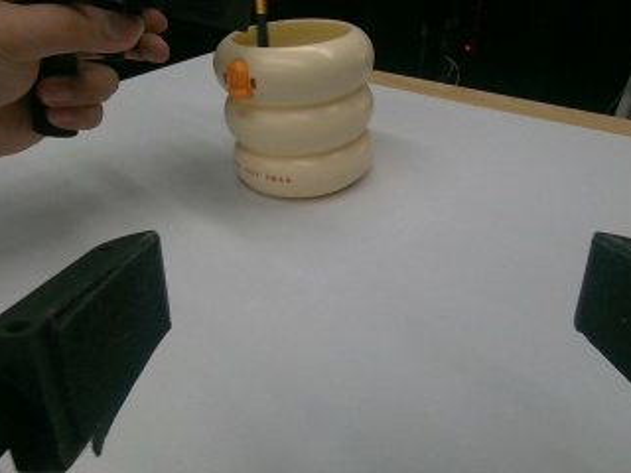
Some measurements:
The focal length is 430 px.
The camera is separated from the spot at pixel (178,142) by 38.6 centimetres.
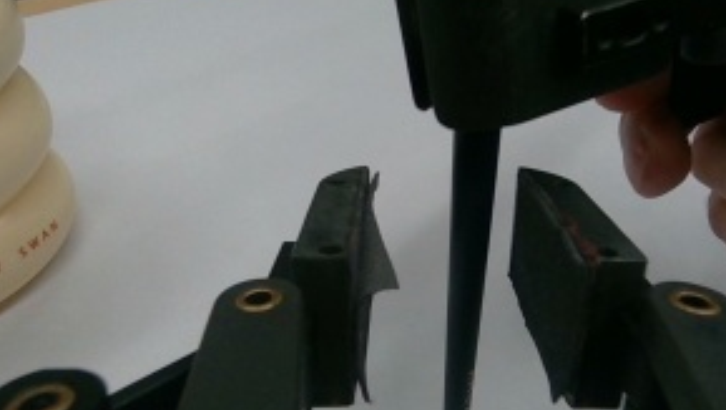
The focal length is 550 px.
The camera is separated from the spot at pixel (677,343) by 6.1 centimetres.
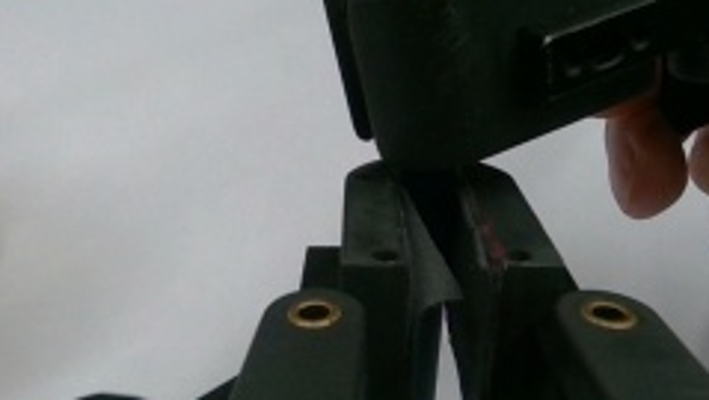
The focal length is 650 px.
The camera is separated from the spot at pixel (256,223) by 23.9 centimetres.
